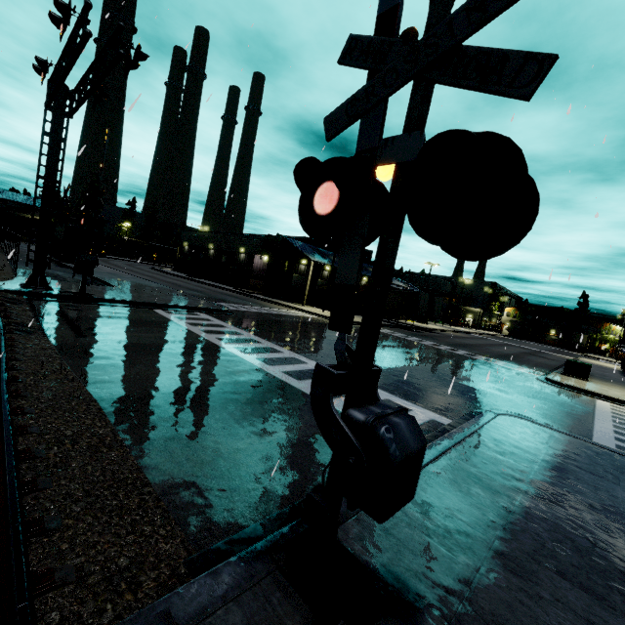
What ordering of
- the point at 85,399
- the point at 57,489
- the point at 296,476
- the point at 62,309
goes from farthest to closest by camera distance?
the point at 62,309
the point at 85,399
the point at 296,476
the point at 57,489

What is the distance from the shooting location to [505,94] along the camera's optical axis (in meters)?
2.06

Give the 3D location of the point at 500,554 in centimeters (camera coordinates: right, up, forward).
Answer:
(218, -280, 362)

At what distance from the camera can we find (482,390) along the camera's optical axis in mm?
13102

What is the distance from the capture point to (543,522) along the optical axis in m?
4.38

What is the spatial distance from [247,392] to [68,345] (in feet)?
16.9

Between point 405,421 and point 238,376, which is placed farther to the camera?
point 238,376

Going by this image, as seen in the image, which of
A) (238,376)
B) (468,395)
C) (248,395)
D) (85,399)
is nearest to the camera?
(85,399)

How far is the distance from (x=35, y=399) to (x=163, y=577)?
13.5 feet

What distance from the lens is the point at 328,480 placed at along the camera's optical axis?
9.40 feet

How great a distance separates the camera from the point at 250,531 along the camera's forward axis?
3467 millimetres

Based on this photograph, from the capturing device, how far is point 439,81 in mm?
2373

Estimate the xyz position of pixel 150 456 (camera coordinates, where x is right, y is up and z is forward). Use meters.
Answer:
(-2.34, -2.08, 4.52)

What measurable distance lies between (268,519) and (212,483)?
976 mm

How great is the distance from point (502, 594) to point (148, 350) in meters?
9.42

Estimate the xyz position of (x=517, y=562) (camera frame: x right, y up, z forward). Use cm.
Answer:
(232, -284, 354)

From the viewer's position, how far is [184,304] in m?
18.6

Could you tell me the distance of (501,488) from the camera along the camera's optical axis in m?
5.06

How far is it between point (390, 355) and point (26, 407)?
14733 millimetres

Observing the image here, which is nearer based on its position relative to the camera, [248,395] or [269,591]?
[269,591]

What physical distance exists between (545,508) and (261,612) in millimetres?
4600

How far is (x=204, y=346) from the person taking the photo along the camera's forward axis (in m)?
11.1

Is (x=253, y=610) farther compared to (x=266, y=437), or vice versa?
(x=266, y=437)
